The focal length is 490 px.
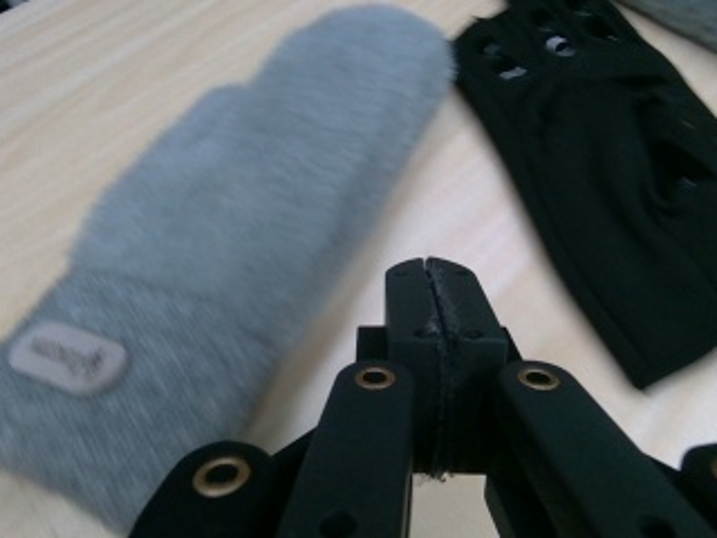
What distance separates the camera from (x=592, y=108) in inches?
8.24

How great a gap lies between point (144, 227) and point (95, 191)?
0.038 metres

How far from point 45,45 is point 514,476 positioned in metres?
0.315

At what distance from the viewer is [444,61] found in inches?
9.36

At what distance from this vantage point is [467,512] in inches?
5.67

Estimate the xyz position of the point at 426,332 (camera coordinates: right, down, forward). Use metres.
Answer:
(0.012, 0.011, 0.081)

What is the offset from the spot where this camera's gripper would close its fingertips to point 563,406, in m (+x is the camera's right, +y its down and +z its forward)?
(0.012, 0.011, -0.049)

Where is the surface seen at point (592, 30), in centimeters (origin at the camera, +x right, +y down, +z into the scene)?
(11.8, -12.1, 23.9)

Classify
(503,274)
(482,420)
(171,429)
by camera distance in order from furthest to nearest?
1. (503,274)
2. (171,429)
3. (482,420)

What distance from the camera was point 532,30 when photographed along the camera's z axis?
0.238 metres

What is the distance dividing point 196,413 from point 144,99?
16.3cm

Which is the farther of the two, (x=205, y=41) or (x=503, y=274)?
(x=205, y=41)

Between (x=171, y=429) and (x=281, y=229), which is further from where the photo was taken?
(x=281, y=229)

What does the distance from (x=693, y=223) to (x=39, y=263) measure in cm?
26.0

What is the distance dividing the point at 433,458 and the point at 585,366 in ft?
0.343

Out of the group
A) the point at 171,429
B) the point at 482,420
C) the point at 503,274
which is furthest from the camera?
the point at 503,274

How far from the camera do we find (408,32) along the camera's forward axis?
0.796ft

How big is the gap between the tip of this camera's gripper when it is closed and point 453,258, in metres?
0.078

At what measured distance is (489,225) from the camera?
19.2 centimetres

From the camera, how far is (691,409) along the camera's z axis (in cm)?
15.2

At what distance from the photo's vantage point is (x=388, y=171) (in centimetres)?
20.8

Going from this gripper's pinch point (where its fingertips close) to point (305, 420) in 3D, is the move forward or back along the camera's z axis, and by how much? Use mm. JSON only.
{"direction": "forward", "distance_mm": 49}

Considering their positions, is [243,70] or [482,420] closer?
[482,420]

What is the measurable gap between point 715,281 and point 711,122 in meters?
0.085

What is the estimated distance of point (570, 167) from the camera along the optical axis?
20.1cm

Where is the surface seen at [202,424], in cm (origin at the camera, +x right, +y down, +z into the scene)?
(-5.0, 5.0, 15.9)

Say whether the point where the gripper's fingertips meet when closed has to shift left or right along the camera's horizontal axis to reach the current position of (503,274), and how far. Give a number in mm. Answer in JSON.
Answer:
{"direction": "right", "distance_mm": 39}
